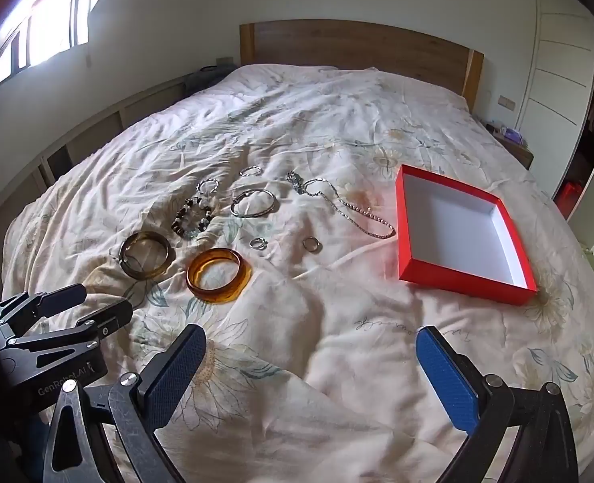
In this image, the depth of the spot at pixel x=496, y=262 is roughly 280mm.
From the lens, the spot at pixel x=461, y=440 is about 121mm away.
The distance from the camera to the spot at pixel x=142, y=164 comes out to 491mm.
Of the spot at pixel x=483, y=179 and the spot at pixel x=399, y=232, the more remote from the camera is the spot at pixel x=483, y=179.
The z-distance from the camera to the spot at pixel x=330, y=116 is 671mm.
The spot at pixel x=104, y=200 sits 376mm from the camera.
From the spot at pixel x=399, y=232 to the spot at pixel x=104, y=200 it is 527mm.
